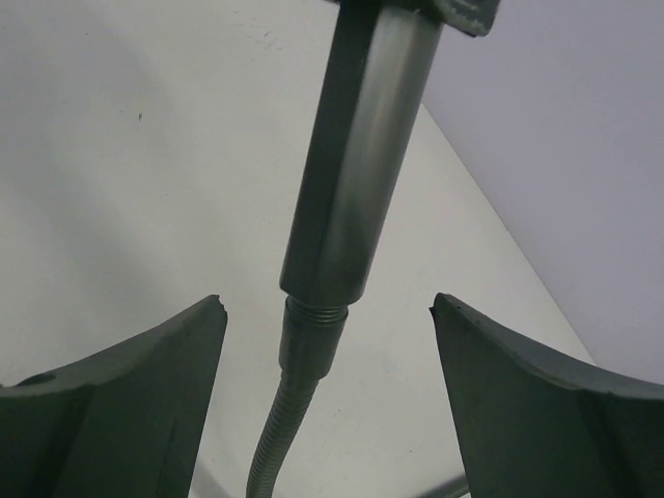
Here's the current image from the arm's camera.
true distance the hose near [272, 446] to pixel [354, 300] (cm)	7.7
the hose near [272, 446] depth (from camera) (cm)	16.4
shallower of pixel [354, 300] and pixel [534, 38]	pixel [354, 300]
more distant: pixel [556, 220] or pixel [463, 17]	pixel [556, 220]
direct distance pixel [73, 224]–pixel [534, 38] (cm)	60.5
